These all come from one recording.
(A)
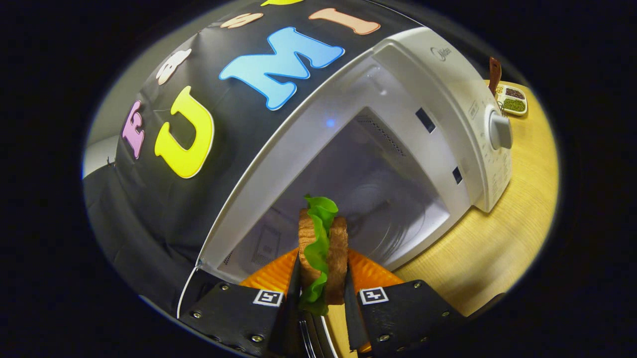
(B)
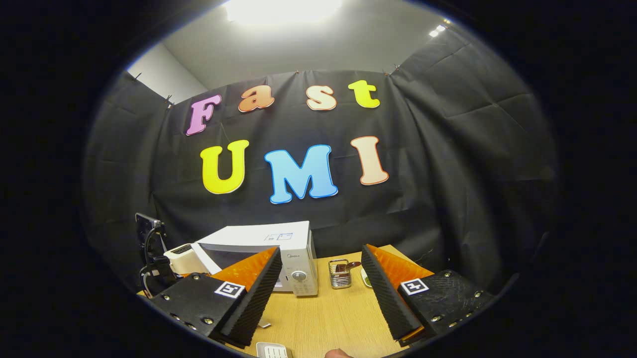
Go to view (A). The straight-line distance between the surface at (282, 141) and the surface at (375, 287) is 11cm.
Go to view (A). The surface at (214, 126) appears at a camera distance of 38cm.
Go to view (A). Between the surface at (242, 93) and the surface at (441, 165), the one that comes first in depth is the surface at (441, 165).
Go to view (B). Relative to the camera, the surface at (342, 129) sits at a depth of 82cm.
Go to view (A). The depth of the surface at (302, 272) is 10cm.
